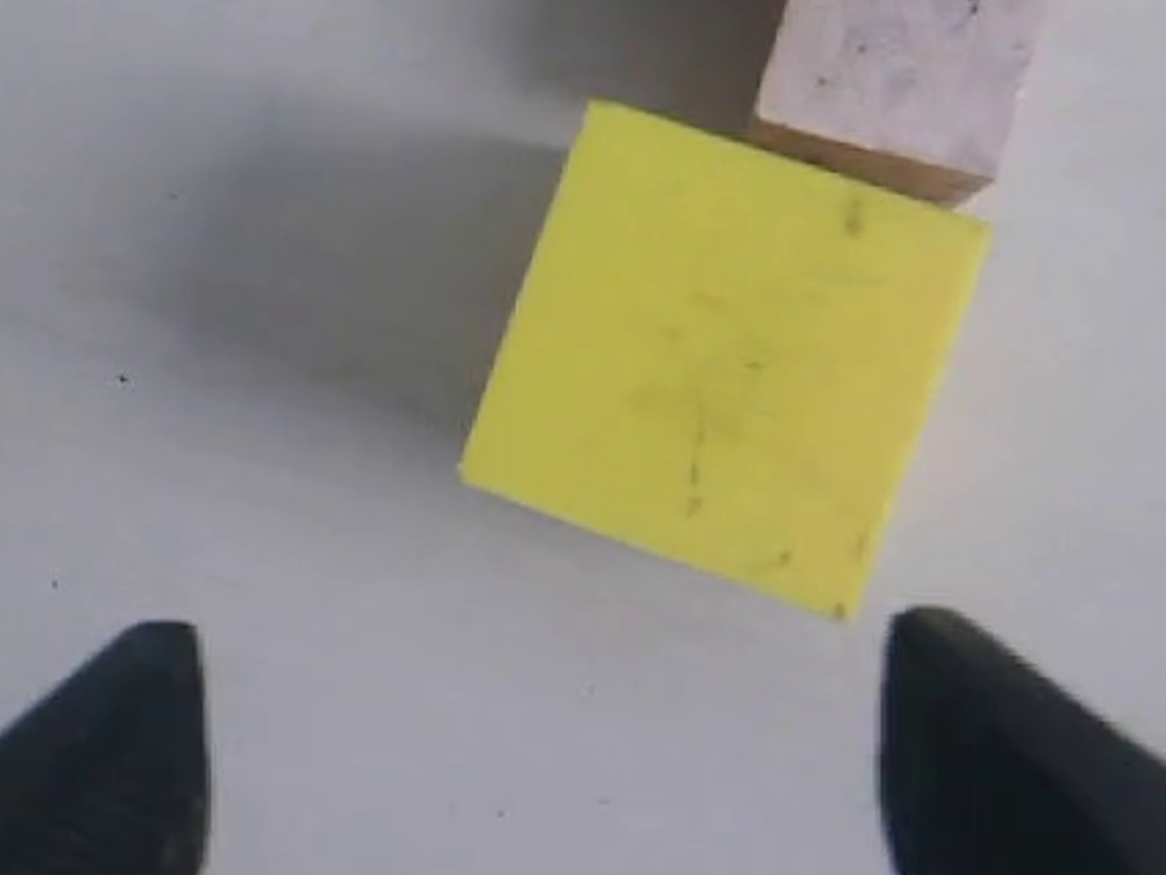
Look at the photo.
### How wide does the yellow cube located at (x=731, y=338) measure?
6.0 cm

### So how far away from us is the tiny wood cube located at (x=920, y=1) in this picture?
21.2 cm

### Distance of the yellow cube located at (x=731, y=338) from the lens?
19.4 cm

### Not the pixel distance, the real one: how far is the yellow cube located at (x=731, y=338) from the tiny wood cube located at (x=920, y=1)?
6.4 cm

